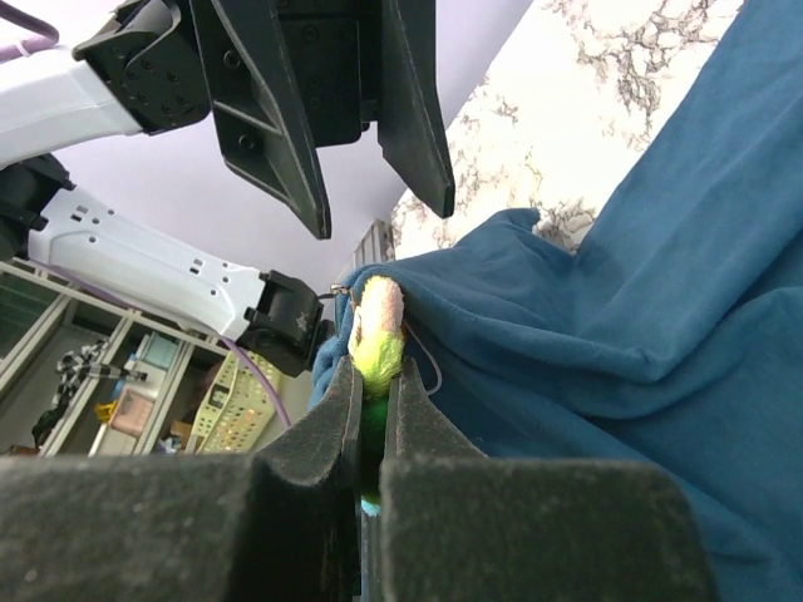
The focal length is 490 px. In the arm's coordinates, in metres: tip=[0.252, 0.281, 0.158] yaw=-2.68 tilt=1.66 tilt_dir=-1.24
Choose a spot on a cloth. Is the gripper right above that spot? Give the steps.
Cloth: at (650, 345)
Spot straight below the gripper: (675, 499)
Offset right in the image ≈ 0.032 m, ignoring height (the point only appears left of the landing spot because of the viewpoint)
Offset up in the image ≈ 0.047 m
Image right, in the arm's axes = (cos(yaw), sin(yaw)) = (cos(-2.68), sin(-2.68)) = (-0.895, -0.445)
Image up, in the arm's axes = (-sin(yaw), cos(yaw)) = (0.445, -0.895)
Move = offset right · image right + offset up · image up = 0.032 · (-0.895, -0.445) + 0.047 · (0.445, -0.895) = (-0.008, -0.056) m
New position = tip + move = (0.252, 0.281) + (-0.008, -0.056) = (0.244, 0.225) m
Length of the move = √((-0.008)² + (-0.056)²) = 0.057 m
Lined up (within 0.02 m)? 0.057 ≥ 0.02, so no
